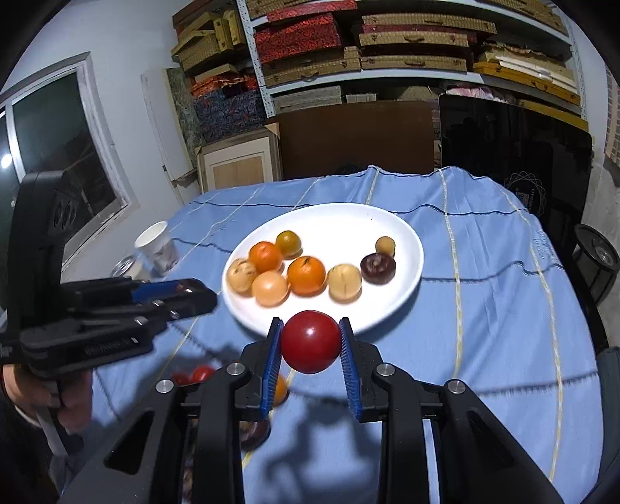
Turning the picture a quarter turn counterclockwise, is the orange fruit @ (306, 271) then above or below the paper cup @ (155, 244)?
above
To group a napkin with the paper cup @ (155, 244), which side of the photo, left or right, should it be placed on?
left
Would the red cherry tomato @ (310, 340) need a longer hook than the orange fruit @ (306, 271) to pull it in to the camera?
no
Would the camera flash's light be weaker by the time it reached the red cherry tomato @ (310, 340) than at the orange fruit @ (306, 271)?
no
